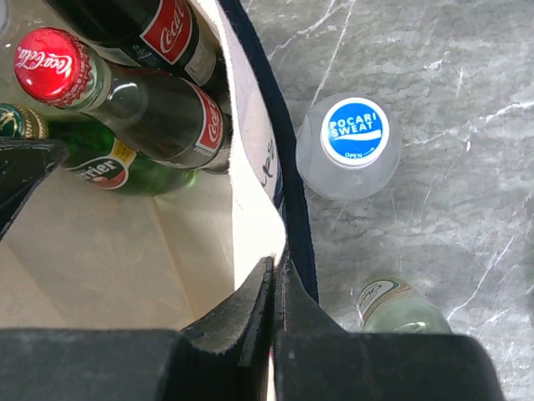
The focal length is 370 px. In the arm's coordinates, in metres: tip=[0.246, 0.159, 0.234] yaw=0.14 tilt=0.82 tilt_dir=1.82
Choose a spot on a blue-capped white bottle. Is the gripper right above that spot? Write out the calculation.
Blue-capped white bottle: pixel (349, 141)
Going straight down, the gripper lands at: (312, 226)
Offset right in the image: about 0.030 m
Offset up in the image: about 0.052 m
Image right, in the arm's axes = (cos(yaw), sin(yaw)) = (cos(0.14), sin(0.14)) = (0.990, 0.140)
Image up, in the arm's axes = (-sin(yaw), cos(yaw)) = (-0.140, 0.990)
Move = offset right * image right + offset up * image up = 0.030 * (0.990, 0.140) + 0.052 * (-0.140, 0.990) = (0.022, 0.056) m
Goal = tip + move = (0.246, 0.159) + (0.022, 0.056) = (0.268, 0.215) m
Length of the move = sqrt(0.022^2 + 0.056^2) = 0.060 m
Lined up (within 0.02 m)? 0.060 >= 0.02, so no
